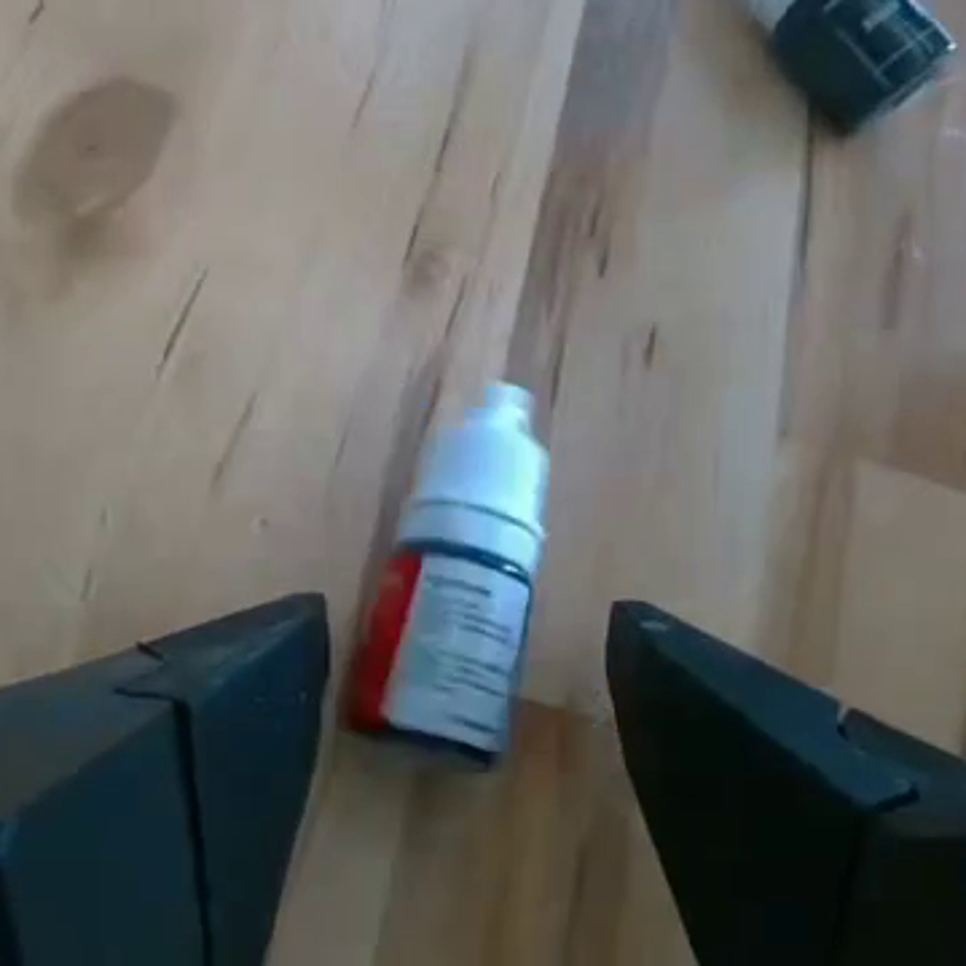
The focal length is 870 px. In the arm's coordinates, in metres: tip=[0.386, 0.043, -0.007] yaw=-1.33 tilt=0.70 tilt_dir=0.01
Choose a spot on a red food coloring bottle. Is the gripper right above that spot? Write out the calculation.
Red food coloring bottle: at (454, 615)
Spot straight below the gripper: (477, 632)
Offset right in the picture ≈ -0.006 m
Offset up in the picture ≈ -0.001 m
Picture right, in the arm's axes = (cos(yaw), sin(yaw)) = (cos(-1.33), sin(-1.33)) = (0.238, -0.971)
Picture up, in the arm's axes = (-sin(yaw), cos(yaw)) = (0.971, 0.238)
Move = offset right × picture right + offset up × picture up = -0.006 × (0.238, -0.971) + (-0.001) × (0.971, 0.238) = (-0.002, 0.006) m
Goal = tip + move = (0.386, 0.043) + (-0.002, 0.006) = (0.384, 0.049) m
Distance to move = √((-0.002)² + 0.006²) = 0.006 m
Lined up (within 0.02 m)? 0.006 < 0.02, so yes
